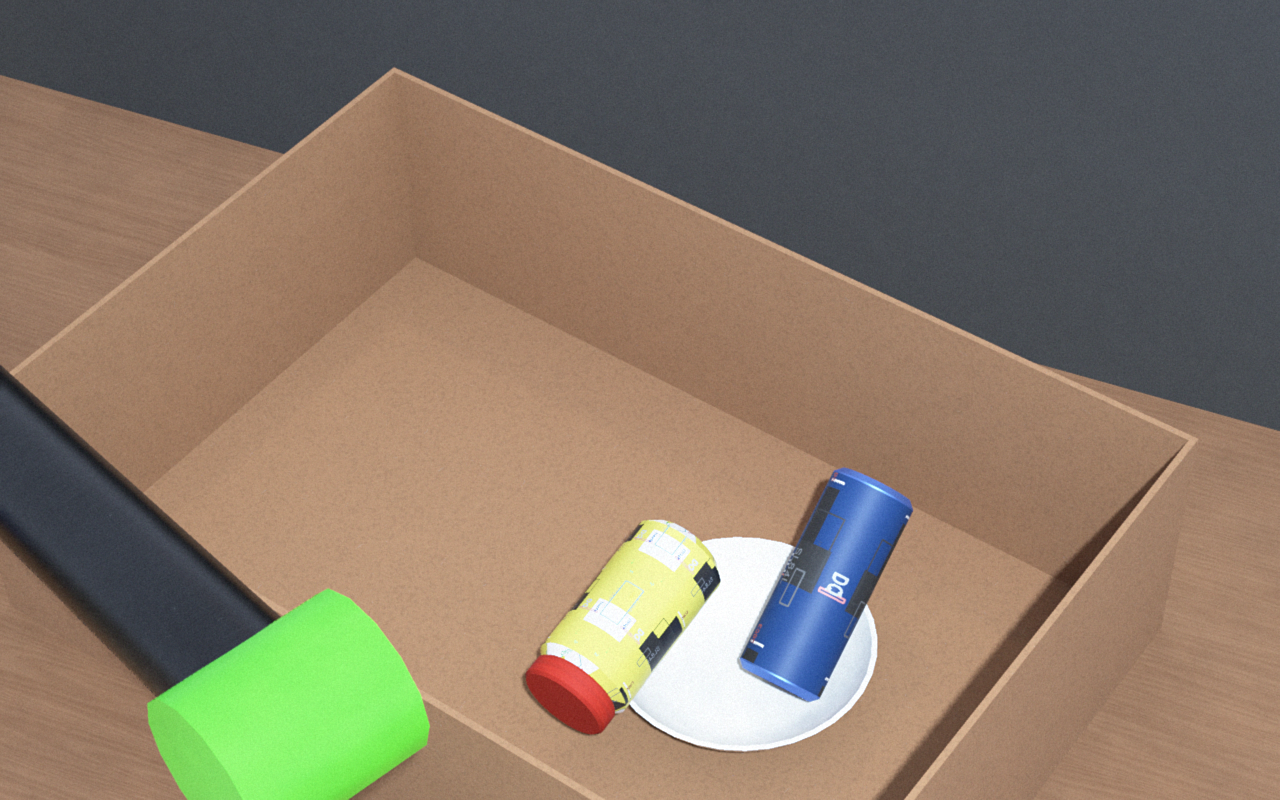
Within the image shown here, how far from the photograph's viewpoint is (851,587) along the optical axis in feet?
4.871

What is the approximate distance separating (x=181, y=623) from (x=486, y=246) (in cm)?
78.2

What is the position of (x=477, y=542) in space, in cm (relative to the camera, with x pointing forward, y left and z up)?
(161.8, 10.4, -9.1)

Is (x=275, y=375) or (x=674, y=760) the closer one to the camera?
(x=674, y=760)

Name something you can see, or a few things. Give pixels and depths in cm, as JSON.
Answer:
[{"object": "can", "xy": [827, 583], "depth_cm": 148.2}]

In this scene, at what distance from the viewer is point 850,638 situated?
1528 millimetres

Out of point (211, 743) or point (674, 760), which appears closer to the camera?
point (211, 743)

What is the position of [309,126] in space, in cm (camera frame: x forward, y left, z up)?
(226.2, 29.6, 24.5)

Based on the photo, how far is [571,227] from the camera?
1675 millimetres

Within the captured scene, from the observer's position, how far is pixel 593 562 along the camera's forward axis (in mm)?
1604

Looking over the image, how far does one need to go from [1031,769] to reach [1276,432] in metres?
0.361

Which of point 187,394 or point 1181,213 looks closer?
point 187,394

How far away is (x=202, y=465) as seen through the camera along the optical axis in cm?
167.1

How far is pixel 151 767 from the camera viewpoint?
1.503 metres

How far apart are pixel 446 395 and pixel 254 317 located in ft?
0.459

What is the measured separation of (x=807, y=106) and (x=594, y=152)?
8.58 inches

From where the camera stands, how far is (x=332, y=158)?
167.3 centimetres

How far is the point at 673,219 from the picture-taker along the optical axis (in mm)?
1604
